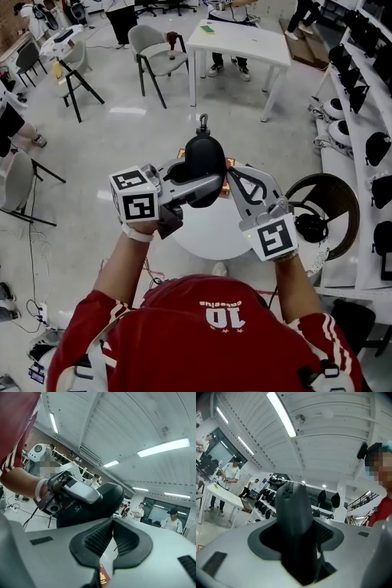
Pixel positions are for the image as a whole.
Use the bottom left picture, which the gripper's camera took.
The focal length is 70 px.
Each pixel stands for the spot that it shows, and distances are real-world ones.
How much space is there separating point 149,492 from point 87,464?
15.625 feet

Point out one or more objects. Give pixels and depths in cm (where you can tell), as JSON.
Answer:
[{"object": "case", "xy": [103, 500], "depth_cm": 10.7}, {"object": "small red booklet", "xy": [102, 579]}]

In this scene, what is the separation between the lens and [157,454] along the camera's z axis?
1276 millimetres

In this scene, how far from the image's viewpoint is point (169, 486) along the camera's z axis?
6.275 ft

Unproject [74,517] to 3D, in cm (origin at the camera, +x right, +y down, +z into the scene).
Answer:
(-3.7, 4.3, 10.5)

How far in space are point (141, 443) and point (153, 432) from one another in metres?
0.49

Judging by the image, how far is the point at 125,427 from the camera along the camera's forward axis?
1197mm

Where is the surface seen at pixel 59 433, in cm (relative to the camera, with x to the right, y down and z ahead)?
(-236.8, -309.8, 302.3)

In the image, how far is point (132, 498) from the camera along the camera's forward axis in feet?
15.90

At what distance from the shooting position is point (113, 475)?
4.64 m

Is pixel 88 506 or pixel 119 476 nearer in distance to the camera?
pixel 88 506

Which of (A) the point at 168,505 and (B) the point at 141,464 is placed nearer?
(B) the point at 141,464

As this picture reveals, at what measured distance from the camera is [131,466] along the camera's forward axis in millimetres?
2619

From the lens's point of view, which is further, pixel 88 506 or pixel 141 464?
pixel 141 464

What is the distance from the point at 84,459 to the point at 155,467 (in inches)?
154.78

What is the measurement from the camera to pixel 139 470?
2572 millimetres

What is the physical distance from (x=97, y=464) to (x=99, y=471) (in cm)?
60.4

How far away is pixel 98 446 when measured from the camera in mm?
2669
